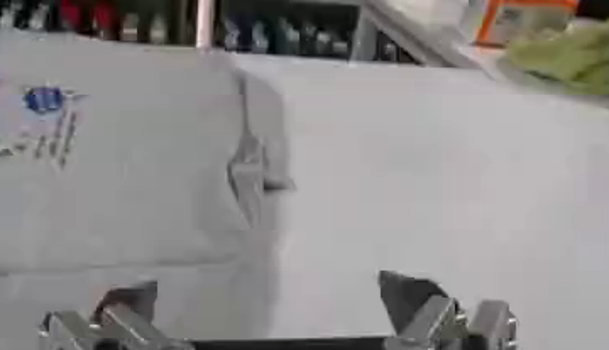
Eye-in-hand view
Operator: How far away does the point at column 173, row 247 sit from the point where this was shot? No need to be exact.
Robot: Somewhere near 13 in.
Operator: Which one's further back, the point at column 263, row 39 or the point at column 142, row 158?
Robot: The point at column 263, row 39 is farther.
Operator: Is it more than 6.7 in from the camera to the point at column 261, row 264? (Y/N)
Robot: Y
